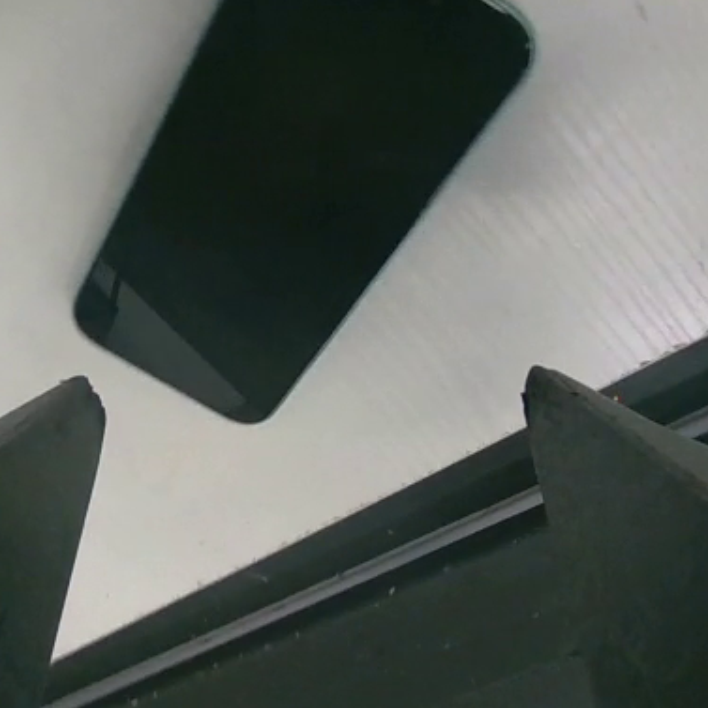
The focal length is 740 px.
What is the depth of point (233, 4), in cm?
17.1
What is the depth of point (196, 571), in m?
0.285
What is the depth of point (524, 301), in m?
0.206
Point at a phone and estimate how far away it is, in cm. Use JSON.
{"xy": [352, 66], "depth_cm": 17.3}
